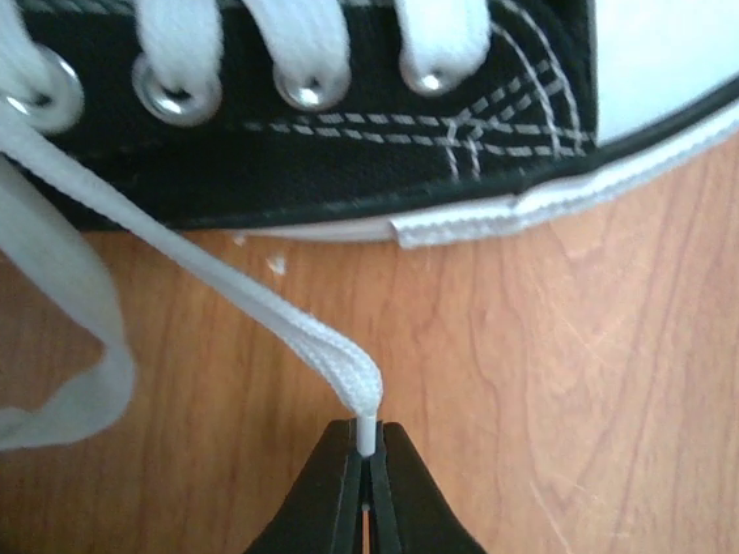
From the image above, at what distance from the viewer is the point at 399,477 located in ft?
0.232

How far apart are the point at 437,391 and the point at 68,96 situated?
0.085 metres

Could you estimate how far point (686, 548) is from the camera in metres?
0.111

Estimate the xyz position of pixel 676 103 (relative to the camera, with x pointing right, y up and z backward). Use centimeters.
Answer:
(4.5, 2.6, -7.5)

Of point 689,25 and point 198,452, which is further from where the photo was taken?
point 198,452

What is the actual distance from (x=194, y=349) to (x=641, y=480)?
100mm

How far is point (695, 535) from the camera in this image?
11.1cm

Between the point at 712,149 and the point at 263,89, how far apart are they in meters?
0.101

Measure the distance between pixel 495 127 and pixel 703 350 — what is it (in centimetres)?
7.7

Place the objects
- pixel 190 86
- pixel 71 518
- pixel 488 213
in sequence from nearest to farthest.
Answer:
pixel 190 86 < pixel 488 213 < pixel 71 518

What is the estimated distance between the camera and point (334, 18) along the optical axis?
2.34 inches

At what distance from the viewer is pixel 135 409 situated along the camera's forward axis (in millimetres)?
107

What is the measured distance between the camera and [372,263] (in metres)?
0.109

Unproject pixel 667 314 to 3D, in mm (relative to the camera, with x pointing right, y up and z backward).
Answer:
(65, -8, -111)

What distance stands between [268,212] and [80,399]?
0.210ft

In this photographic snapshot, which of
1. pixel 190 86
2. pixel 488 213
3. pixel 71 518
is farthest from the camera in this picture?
pixel 71 518

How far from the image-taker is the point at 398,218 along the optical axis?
0.272ft

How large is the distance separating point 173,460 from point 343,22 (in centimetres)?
9.2

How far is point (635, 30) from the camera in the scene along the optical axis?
0.068m

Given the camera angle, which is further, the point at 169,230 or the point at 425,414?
the point at 425,414

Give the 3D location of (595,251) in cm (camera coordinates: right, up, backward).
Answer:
(4.9, 0.6, -11.1)

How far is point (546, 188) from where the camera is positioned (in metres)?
0.080

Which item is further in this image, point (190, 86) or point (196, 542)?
point (196, 542)
